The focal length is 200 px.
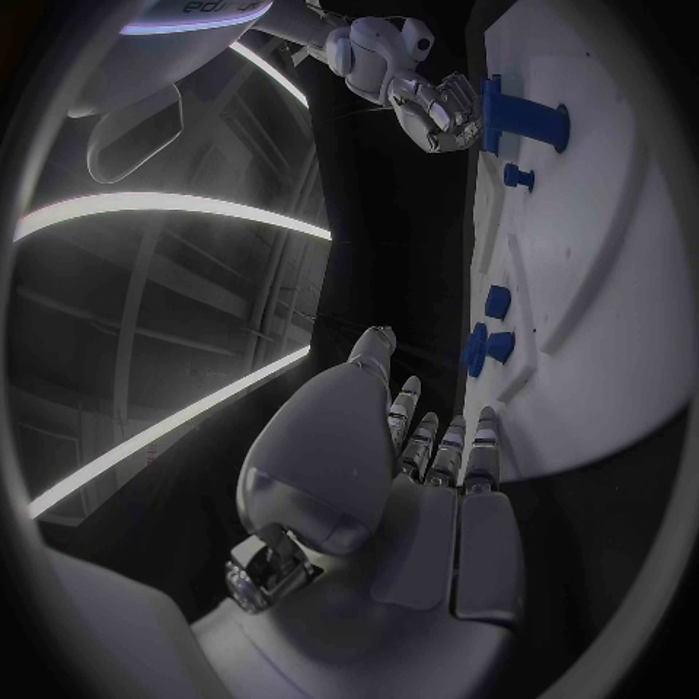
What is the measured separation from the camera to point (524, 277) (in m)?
0.105

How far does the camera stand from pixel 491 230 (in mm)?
182

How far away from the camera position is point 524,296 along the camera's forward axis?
0.100m

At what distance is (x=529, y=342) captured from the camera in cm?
8.9

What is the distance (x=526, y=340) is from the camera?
90 mm

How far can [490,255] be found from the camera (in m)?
0.202

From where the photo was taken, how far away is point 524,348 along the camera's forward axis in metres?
0.089

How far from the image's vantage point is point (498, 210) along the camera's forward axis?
0.529ft
